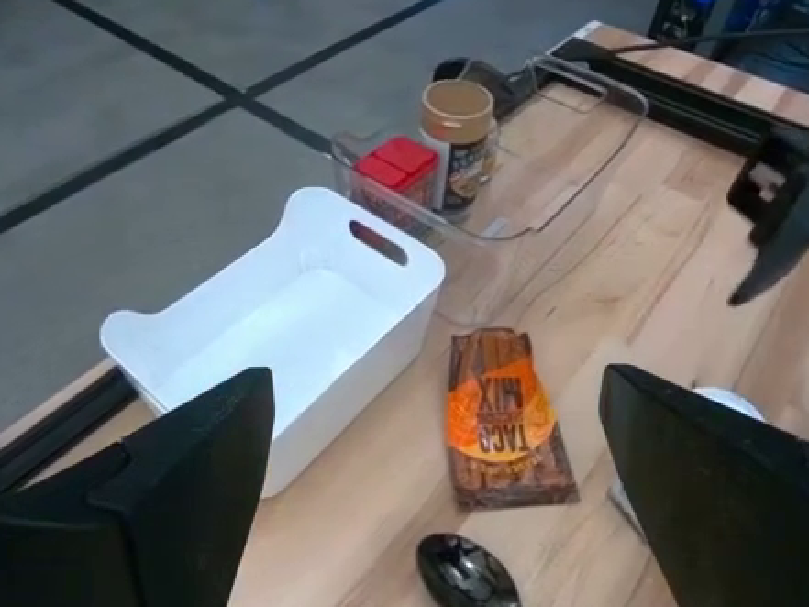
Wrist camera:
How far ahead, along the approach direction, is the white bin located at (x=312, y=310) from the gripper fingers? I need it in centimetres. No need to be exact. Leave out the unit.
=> 34
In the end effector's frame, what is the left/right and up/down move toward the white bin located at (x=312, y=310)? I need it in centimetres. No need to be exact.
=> left: 7, down: 12
